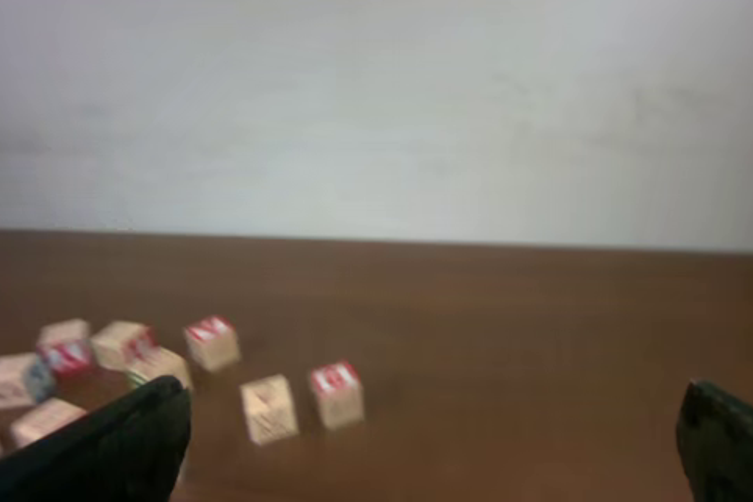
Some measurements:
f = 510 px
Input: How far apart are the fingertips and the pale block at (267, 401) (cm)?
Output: 29.6 cm
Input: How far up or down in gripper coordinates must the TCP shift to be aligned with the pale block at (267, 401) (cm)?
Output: 19.0 cm down
